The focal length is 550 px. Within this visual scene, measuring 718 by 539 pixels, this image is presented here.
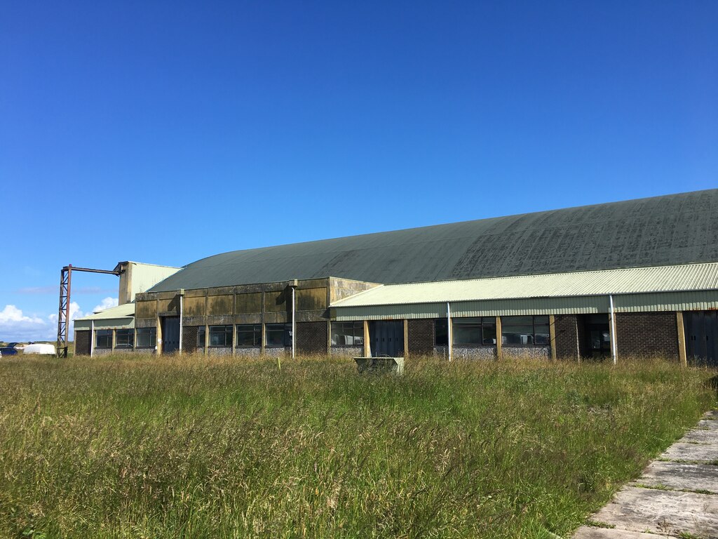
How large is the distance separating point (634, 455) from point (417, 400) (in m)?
4.25

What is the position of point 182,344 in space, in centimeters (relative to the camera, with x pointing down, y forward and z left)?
(625, 4591, 1462)

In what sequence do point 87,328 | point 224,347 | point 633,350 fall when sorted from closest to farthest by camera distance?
point 633,350
point 224,347
point 87,328

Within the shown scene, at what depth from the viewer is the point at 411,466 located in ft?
19.8

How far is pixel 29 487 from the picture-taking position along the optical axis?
5.05m

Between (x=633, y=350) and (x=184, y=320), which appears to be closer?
(x=633, y=350)

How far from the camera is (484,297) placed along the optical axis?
32219 millimetres

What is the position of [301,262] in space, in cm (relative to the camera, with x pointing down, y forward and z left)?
(-63, 5256, 549)

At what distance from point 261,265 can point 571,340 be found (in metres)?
34.0

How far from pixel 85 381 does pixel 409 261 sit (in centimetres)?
3384

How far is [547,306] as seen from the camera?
97.3ft

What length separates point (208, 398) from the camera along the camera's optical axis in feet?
36.3

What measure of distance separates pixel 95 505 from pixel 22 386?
868 centimetres

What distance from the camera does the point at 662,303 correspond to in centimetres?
2653

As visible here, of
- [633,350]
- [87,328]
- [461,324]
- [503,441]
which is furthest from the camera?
[87,328]

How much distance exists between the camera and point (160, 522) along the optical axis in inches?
185

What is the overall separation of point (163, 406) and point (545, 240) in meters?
35.5

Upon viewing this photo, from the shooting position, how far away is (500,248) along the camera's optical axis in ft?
137

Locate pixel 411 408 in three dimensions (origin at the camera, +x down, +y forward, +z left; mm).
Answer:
(2599, 10336, -975)

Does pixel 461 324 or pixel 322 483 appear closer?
pixel 322 483

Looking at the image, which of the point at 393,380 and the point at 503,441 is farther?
the point at 393,380

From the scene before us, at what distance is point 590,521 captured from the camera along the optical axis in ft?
19.3

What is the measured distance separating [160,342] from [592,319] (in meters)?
34.9
